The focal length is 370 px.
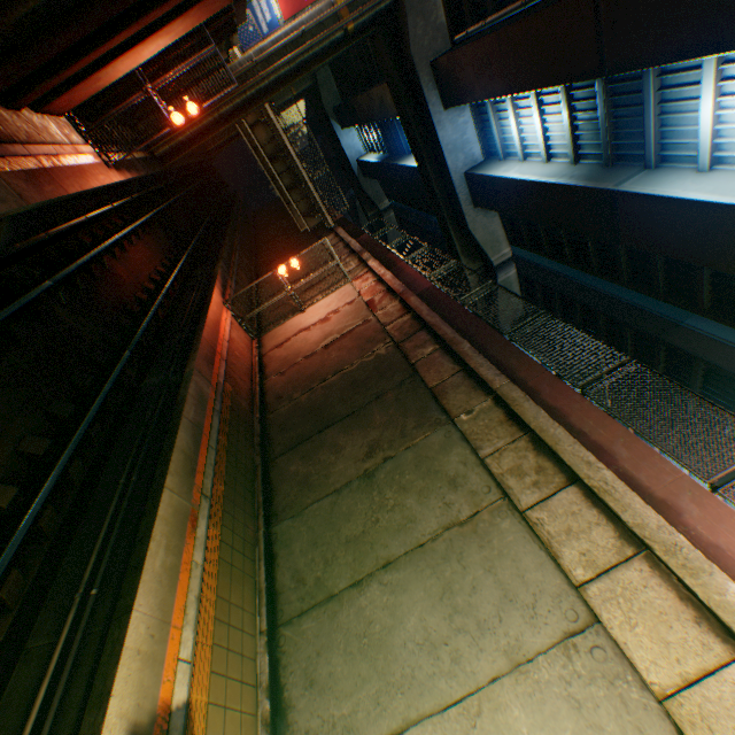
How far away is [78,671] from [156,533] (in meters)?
1.64

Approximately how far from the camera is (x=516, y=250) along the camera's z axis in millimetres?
27266

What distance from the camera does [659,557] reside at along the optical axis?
457cm

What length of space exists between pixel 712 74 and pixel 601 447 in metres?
10.4

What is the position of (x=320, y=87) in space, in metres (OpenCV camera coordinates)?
(-4.86, -29.25, 38.44)

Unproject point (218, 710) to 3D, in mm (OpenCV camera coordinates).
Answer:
(-1960, 4518, 4844)

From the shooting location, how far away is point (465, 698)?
4.61 m

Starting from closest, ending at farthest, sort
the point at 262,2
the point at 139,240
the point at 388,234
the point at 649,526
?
1. the point at 649,526
2. the point at 139,240
3. the point at 262,2
4. the point at 388,234

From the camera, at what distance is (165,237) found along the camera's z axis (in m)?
16.8

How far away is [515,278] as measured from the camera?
25.5 meters

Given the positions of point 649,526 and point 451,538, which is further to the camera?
point 451,538

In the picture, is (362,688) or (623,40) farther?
(623,40)

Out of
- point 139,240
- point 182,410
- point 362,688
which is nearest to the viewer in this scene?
point 362,688

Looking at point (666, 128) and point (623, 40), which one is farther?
point (666, 128)

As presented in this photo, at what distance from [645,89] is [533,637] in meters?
14.6

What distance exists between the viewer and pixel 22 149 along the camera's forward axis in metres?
7.88

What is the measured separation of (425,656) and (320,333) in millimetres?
10439

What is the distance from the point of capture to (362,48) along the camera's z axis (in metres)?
28.0

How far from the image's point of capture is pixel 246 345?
14.6 metres

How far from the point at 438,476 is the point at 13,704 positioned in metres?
6.25

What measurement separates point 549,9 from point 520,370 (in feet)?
36.7

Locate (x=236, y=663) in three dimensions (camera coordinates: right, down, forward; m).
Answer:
(-1.97, 4.44, 5.52)

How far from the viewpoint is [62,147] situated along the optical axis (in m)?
9.62
